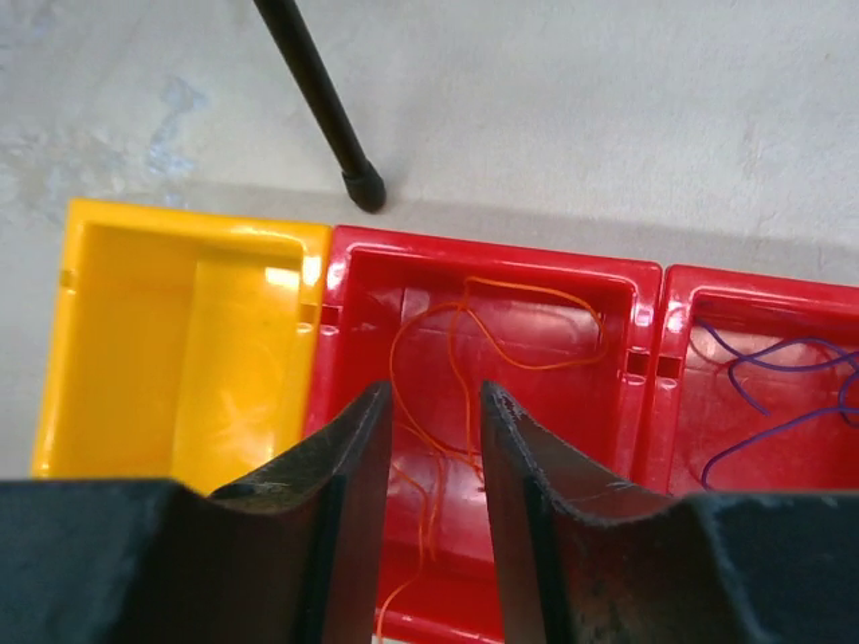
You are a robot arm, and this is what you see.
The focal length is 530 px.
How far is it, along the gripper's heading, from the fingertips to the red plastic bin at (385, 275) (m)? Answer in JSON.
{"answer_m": 0.077}
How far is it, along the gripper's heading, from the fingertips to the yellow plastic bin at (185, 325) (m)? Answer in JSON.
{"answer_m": 0.106}
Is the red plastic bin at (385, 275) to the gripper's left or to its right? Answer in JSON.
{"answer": "left"}
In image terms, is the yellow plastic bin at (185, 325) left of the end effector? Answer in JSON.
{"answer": true}
